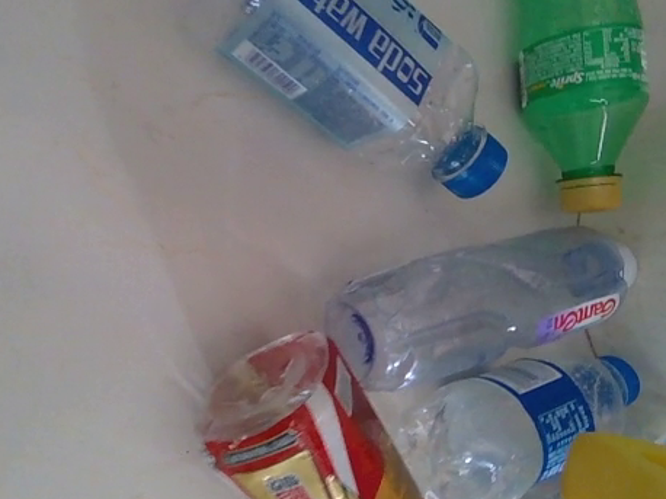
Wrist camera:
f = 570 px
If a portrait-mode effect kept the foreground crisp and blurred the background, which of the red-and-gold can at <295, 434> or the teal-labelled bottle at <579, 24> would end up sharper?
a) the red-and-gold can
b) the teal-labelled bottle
a
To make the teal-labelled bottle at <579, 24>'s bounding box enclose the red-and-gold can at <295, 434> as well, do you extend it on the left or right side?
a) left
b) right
a
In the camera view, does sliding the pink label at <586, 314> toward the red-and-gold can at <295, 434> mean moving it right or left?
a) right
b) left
b
